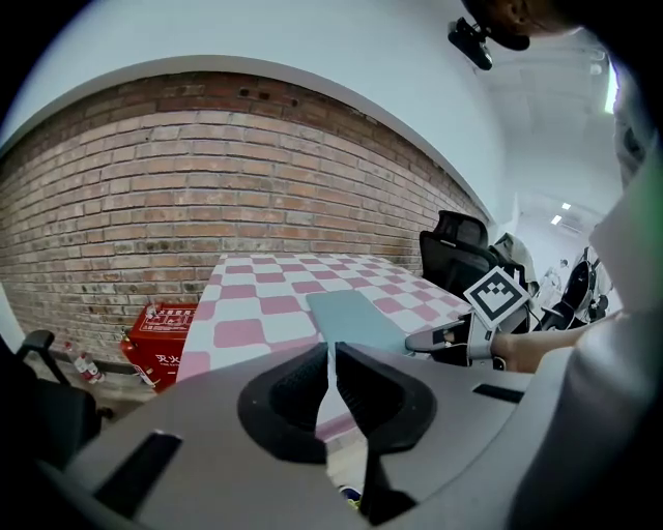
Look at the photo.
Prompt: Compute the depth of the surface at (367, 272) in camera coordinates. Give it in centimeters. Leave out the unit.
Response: 60.4

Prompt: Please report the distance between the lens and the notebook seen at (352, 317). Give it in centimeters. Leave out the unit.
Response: 32.1

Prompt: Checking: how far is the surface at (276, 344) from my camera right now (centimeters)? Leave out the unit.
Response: 22.9

